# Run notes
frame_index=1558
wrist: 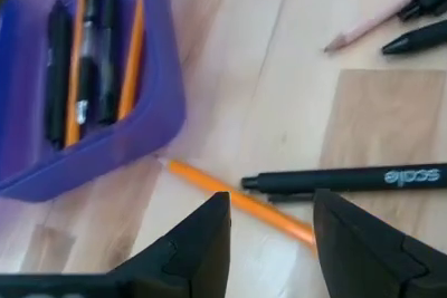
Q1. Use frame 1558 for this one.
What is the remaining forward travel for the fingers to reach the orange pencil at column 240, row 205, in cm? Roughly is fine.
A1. 5

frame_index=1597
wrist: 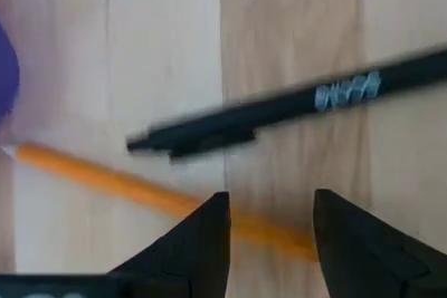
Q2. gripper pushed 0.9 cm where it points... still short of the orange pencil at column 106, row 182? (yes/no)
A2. Yes.

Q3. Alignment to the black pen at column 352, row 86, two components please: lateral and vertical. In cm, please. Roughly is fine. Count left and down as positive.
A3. (-2, -4)

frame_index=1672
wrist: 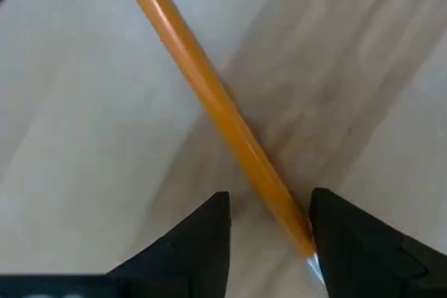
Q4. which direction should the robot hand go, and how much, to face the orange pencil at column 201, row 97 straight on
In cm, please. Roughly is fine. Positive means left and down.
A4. (2, -3)

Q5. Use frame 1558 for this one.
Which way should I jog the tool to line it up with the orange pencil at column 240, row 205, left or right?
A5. left

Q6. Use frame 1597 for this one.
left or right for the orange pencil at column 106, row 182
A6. left

